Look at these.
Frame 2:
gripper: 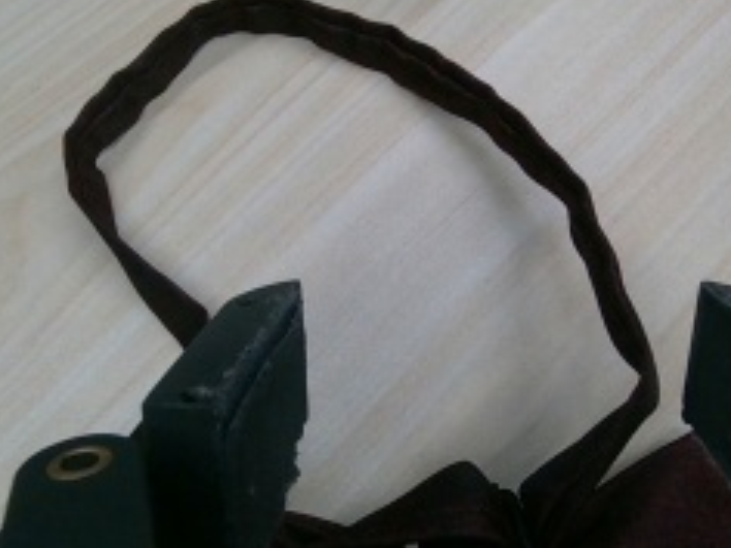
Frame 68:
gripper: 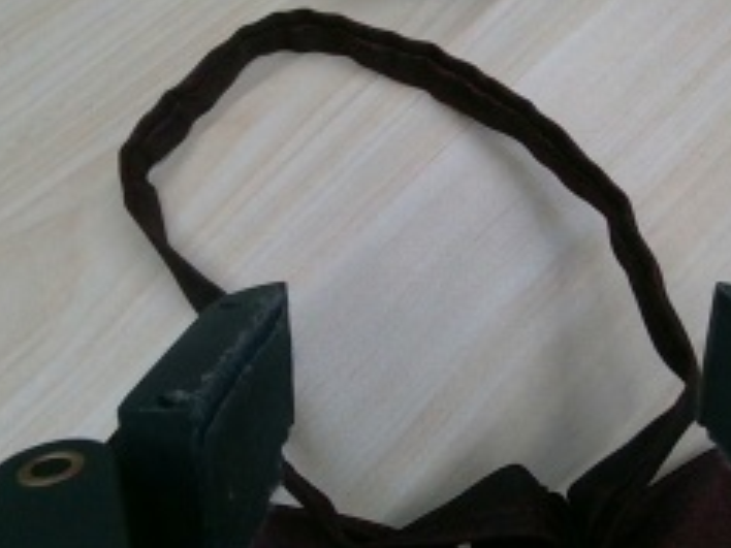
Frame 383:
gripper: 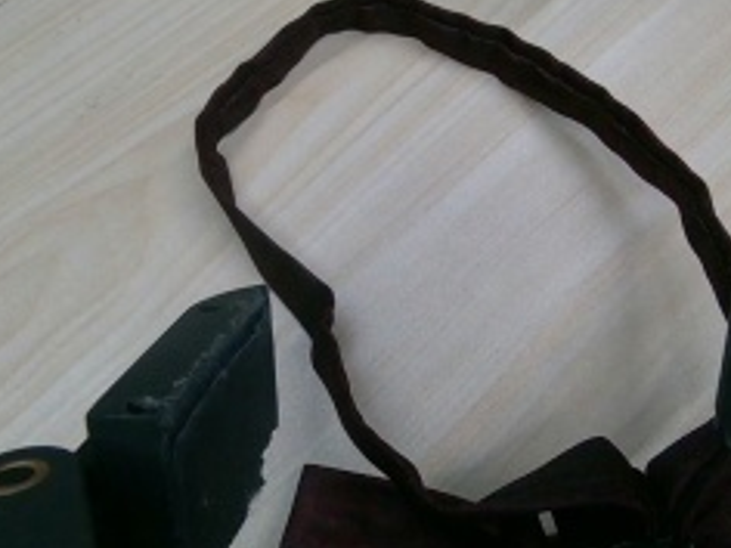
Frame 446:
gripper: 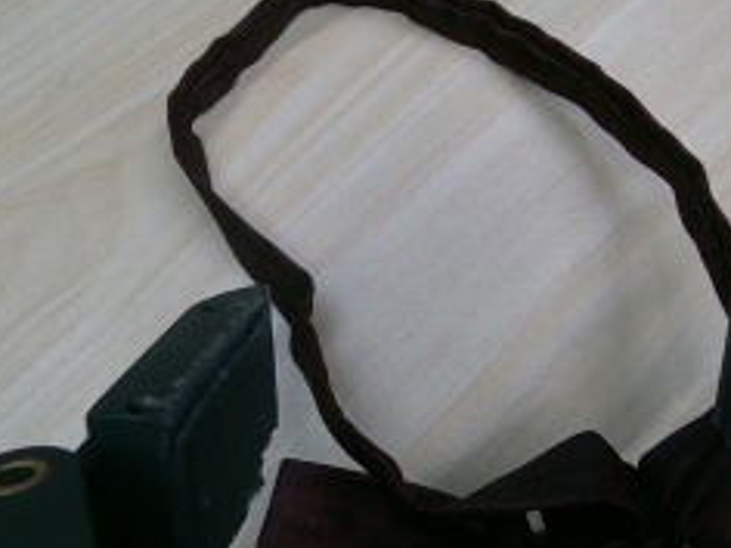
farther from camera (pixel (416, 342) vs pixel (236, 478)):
pixel (416, 342)
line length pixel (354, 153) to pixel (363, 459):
0.080 m
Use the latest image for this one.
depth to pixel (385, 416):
0.147 m
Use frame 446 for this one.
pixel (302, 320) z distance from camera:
0.156 m
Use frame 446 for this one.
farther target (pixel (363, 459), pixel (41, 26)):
pixel (41, 26)
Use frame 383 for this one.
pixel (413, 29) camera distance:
0.197 m
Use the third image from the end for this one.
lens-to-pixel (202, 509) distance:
0.072 m
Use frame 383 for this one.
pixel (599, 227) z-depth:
0.165 m
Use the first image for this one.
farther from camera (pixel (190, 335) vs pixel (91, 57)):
pixel (91, 57)
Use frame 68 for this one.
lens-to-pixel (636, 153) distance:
0.171 m
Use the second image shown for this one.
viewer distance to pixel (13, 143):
0.204 m
